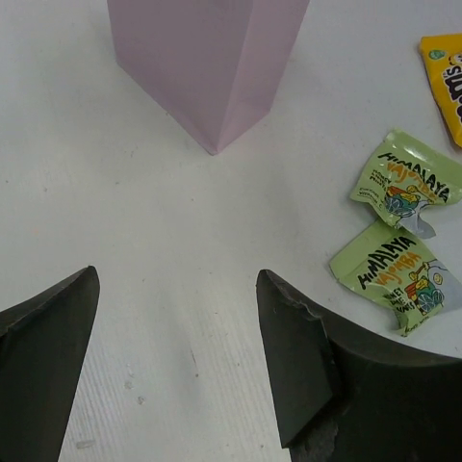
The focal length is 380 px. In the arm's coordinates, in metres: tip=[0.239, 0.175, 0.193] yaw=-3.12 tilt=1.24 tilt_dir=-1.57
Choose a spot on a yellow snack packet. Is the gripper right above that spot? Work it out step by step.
Yellow snack packet: pixel (454, 58)
Where the gripper would land: (170, 328)
Error right in the image ≈ 0.290 m
Error up in the image ≈ 0.276 m
Image right, in the arm's axes = (cos(yaw), sin(yaw)) = (cos(-3.12), sin(-3.12)) = (-1.000, -0.022)
Image up, in the arm's axes = (-sin(yaw), cos(yaw)) = (0.022, -1.000)
Move = error right × image right + error up × image up = 0.290 × (-1.000, -0.022) + 0.276 × (0.022, -1.000) = (-0.284, -0.282) m
New position = tip + move = (0.239, 0.175) + (-0.284, -0.282) = (-0.045, -0.107) m
Length of the move = √((-0.284)² + (-0.282)²) = 0.400 m
Lined up (within 0.02 m)? 0.400 ≥ 0.02, so no
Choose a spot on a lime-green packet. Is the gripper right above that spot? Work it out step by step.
Lime-green packet: pixel (405, 178)
Where the gripper would land: (170, 328)
Error right in the image ≈ 0.217 m
Error up in the image ≈ 0.137 m
Image right, in the arm's axes = (cos(yaw), sin(yaw)) = (cos(-3.12), sin(-3.12)) = (-1.000, -0.022)
Image up, in the arm's axes = (-sin(yaw), cos(yaw)) = (0.022, -1.000)
Move = error right × image right + error up × image up = 0.217 × (-1.000, -0.022) + 0.137 × (0.022, -1.000) = (-0.214, -0.142) m
New position = tip + move = (0.239, 0.175) + (-0.214, -0.142) = (0.025, 0.033) m
Length of the move = √((-0.214)² + (-0.142)²) = 0.257 m
Lined up (within 0.02 m)? 0.257 ≥ 0.02, so no
